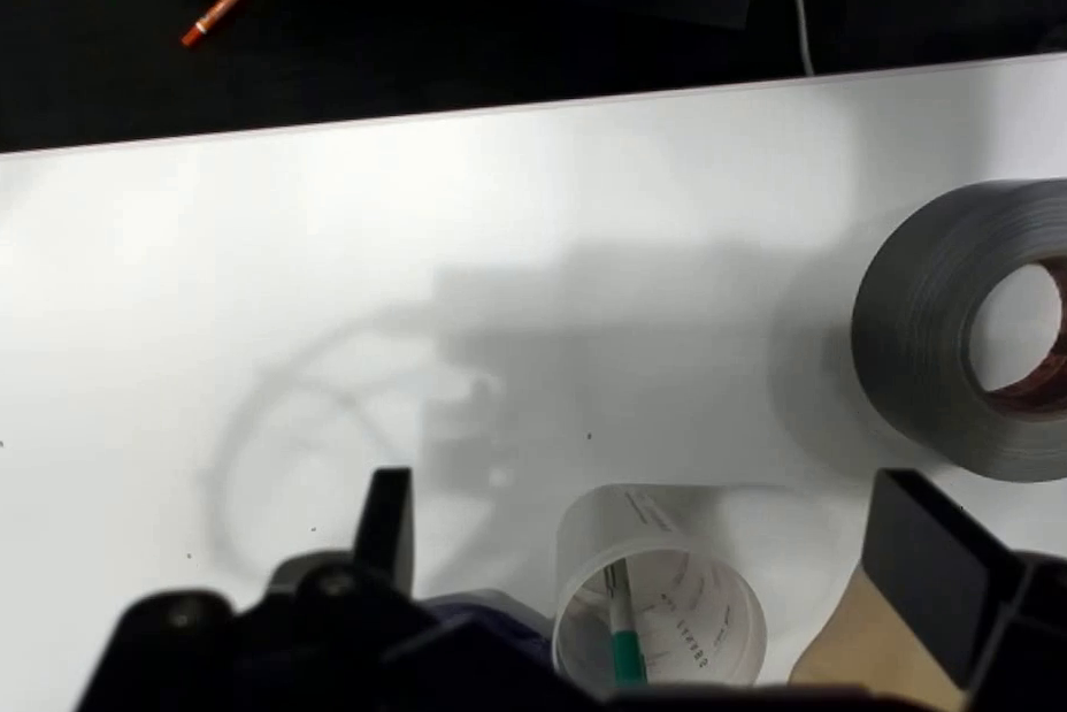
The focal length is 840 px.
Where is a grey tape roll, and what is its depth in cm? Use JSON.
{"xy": [921, 335], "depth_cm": 38.7}
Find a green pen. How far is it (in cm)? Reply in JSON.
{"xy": [622, 625], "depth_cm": 41.5}
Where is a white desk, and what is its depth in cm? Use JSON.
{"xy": [37, 345], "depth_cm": 43.5}
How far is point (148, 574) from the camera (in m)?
0.466
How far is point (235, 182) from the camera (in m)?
0.418
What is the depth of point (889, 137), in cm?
42.0
